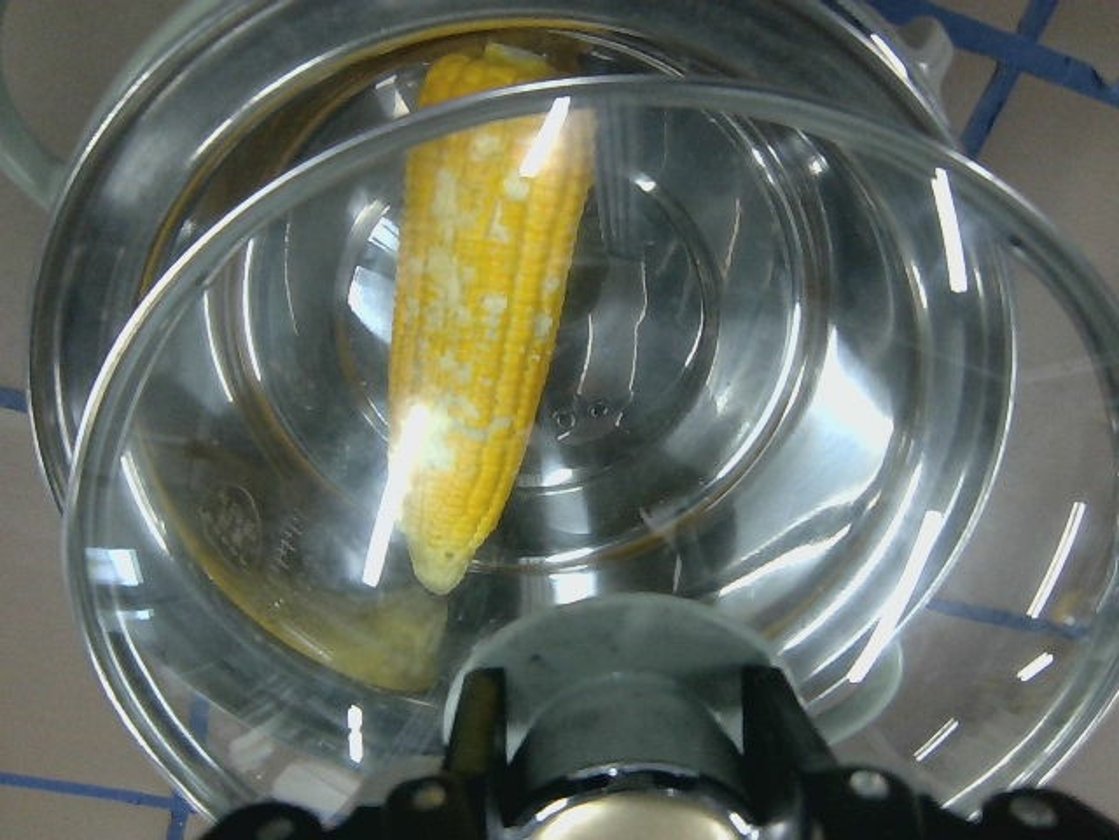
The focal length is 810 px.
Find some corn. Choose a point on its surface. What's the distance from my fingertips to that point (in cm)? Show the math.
Where the fingertips would meet: at (624, 718), depth: about 16.0 cm
Corn: at (495, 193), depth: about 20.8 cm
Forward = object depth - fingertip depth = 20.8 - 16.0 = 4.8 cm
Right of the fingertips: about -3.0 cm
Down from the fingertips: about -11.7 cm
Straight-line distance = sqrt(forward^2 + right^2 + down^2) = sqrt(4.8^2 + (-3.0)^2 + (-11.7)^2) = 13.0 cm
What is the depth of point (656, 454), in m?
0.304
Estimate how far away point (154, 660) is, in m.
0.202
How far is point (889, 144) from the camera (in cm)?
16.2
